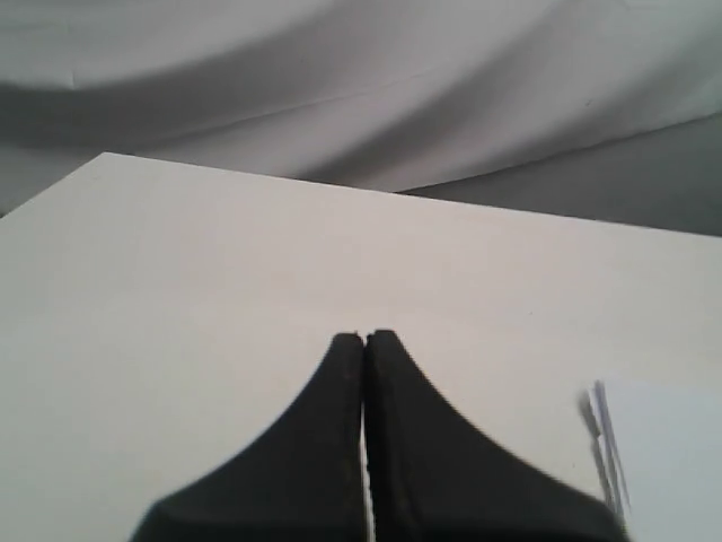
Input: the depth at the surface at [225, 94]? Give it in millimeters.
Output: 746 millimeters
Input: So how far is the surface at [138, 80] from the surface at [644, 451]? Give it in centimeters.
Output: 67.9 centimeters
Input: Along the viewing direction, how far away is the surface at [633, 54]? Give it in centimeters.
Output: 81.0 centimeters
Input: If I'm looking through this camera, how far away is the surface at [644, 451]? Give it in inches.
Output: 15.1 inches
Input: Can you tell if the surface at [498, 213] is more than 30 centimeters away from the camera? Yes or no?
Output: Yes
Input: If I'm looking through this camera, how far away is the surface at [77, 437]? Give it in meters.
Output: 0.362 meters
